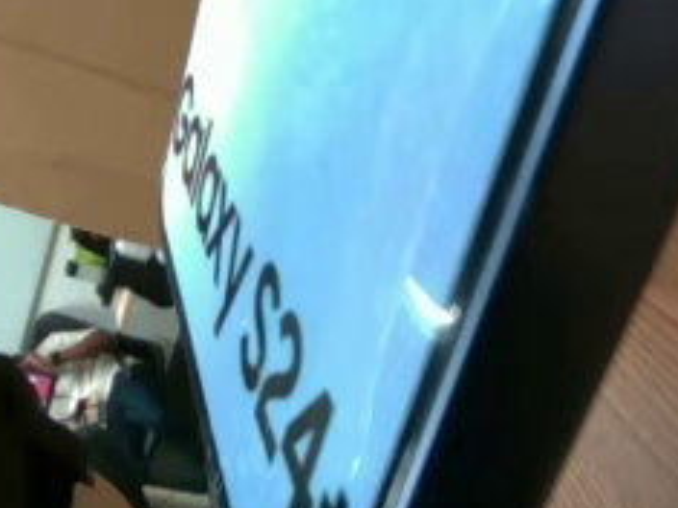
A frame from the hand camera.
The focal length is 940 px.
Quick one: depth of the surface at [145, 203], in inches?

36.6

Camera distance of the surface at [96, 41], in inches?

34.7

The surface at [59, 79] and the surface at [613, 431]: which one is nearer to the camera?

surface at [613, 431]

